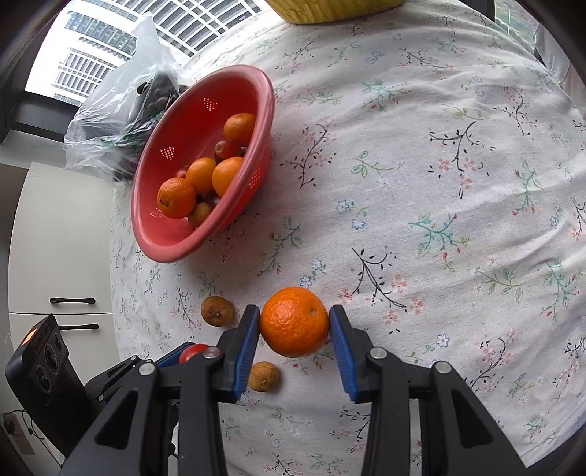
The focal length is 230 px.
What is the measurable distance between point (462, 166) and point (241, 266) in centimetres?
19.0

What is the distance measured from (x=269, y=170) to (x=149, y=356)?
30.5 cm

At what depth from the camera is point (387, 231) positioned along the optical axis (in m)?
0.135

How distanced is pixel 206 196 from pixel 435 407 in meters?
0.231

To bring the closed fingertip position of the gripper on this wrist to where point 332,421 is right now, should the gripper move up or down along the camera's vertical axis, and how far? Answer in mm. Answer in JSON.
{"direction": "down", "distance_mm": 95}

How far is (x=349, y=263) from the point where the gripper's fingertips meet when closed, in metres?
0.049

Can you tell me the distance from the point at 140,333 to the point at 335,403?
301mm

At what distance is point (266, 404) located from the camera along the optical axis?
165mm

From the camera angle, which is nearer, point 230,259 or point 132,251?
point 230,259

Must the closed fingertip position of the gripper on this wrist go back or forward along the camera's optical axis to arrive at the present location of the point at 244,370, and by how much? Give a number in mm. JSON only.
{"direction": "back", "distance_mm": 53}

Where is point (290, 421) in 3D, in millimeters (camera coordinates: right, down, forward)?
(-3, 146, 156)

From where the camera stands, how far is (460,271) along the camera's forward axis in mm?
111

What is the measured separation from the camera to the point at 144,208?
20.2 cm

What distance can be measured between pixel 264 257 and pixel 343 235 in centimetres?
6.6

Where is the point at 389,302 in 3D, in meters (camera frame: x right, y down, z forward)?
(0.060, 0.031, 0.129)

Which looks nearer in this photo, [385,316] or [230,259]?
[385,316]

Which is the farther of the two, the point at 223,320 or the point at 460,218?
the point at 223,320

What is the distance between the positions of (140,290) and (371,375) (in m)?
0.327

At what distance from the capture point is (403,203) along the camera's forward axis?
13.2 cm

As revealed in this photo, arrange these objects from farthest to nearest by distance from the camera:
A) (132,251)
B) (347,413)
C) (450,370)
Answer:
(132,251)
(347,413)
(450,370)

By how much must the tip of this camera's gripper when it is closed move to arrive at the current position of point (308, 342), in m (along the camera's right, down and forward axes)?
(0.006, 0.008, -0.022)

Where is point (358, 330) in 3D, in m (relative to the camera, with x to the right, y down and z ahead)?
(0.030, 0.036, 0.097)

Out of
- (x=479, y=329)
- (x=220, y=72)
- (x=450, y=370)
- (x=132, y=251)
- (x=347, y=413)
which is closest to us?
(x=450, y=370)

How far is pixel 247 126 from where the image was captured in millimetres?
167

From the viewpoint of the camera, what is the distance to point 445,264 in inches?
4.59

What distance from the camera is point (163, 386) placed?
61mm

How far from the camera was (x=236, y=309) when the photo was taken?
0.616ft
